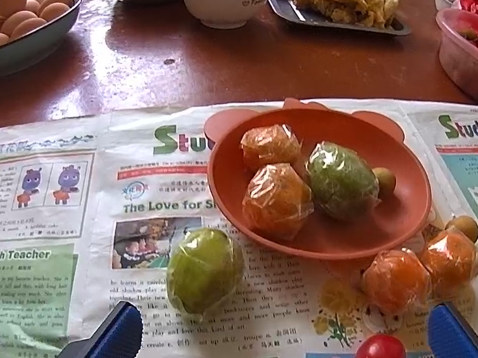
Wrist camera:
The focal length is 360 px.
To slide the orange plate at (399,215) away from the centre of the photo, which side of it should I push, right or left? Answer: Left
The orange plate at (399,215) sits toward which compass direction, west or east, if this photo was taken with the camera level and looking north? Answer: East
